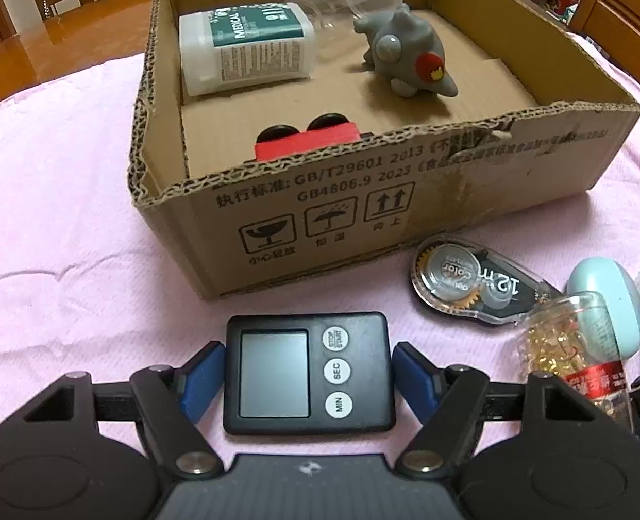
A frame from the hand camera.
can see the cardboard box ... YES.
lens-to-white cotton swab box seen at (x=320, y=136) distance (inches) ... White cotton swab box not visible.
black digital timer position in the image ... (x=273, y=376)
white bottle (x, y) ... (x=247, y=46)
grey toy (x, y) ... (x=407, y=62)
